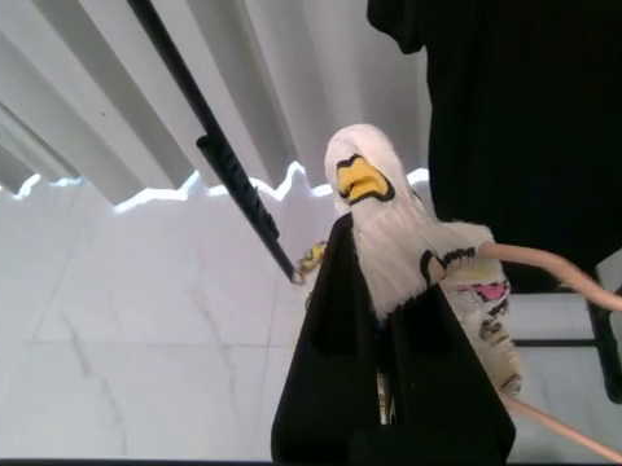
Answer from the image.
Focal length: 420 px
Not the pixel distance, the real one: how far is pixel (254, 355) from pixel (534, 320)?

About 751 millimetres

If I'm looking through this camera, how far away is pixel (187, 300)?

About 1293 millimetres

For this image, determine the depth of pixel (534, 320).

About 1059 millimetres

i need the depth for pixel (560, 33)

About 380 millimetres

